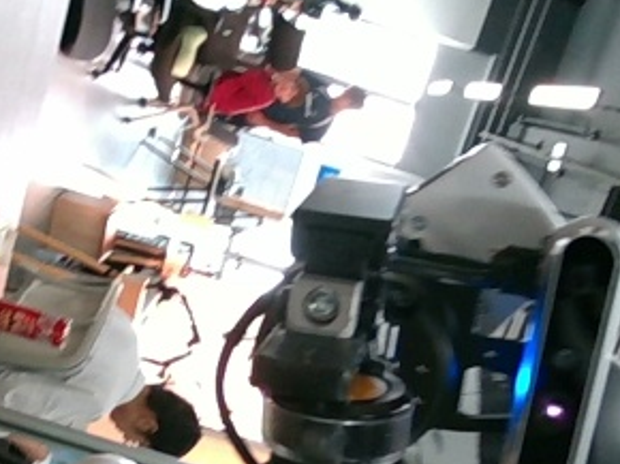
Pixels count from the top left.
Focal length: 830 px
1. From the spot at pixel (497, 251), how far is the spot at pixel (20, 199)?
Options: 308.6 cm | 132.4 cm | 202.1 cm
132.4 cm
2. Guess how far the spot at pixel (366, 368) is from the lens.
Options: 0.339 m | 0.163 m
0.339 m
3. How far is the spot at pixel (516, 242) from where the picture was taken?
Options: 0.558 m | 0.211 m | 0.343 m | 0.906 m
0.343 m
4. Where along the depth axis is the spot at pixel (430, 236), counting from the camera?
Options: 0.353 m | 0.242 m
0.353 m
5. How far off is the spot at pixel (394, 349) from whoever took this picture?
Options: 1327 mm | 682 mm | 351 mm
351 mm
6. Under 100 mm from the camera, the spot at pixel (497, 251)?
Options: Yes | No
No
